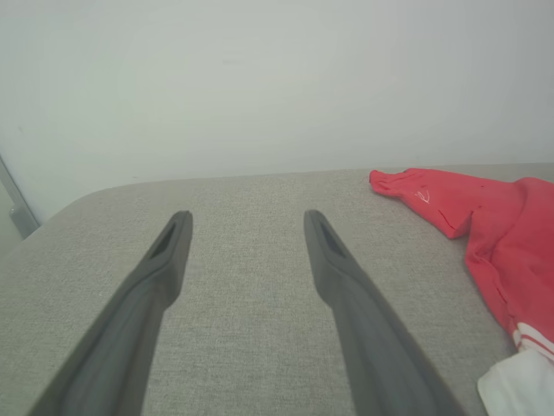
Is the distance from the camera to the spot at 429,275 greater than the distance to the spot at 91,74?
No.
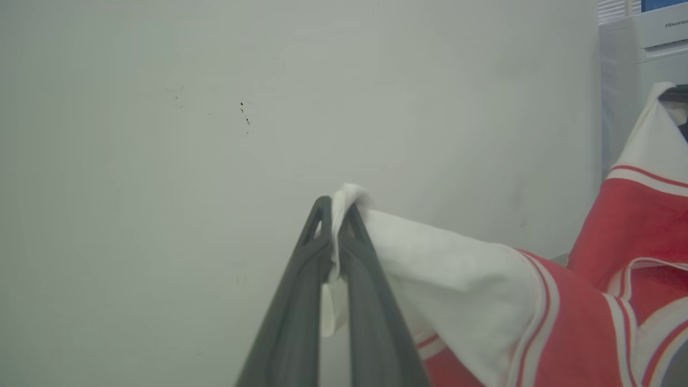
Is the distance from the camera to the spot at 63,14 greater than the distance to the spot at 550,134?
No.
